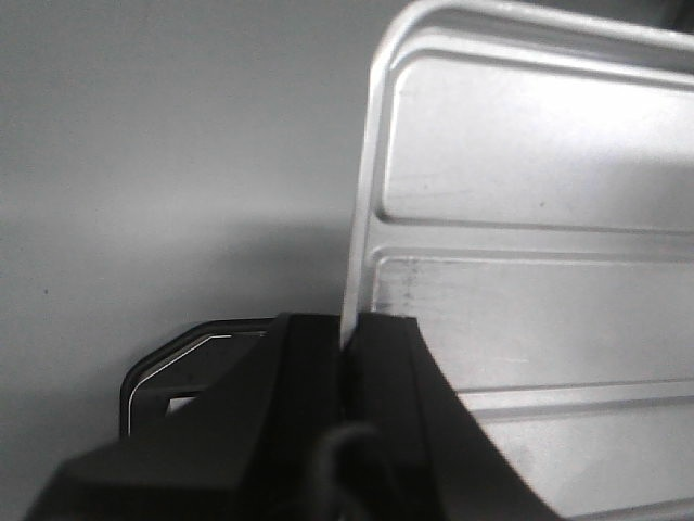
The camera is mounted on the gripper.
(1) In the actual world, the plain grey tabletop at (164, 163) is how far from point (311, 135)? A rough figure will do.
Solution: 11 inches
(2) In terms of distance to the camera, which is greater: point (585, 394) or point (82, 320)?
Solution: Point (82, 320)
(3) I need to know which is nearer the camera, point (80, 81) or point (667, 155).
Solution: Point (667, 155)
